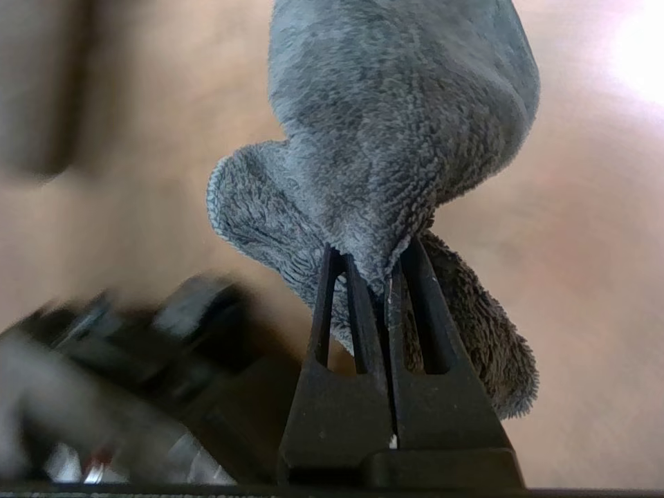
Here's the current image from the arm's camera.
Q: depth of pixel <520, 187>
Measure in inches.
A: Pixel <520, 187> has a depth from the camera of 16.3 in.
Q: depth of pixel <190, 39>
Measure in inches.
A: Pixel <190, 39> has a depth from the camera of 20.3 in.
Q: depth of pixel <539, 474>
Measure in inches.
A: Pixel <539, 474> has a depth from the camera of 21.3 in.
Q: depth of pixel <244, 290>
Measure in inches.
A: Pixel <244, 290> has a depth from the camera of 25.1 in.
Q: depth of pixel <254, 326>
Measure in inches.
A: Pixel <254, 326> has a depth from the camera of 25.5 in.
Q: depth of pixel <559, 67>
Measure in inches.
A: Pixel <559, 67> has a depth from the camera of 14.1 in.
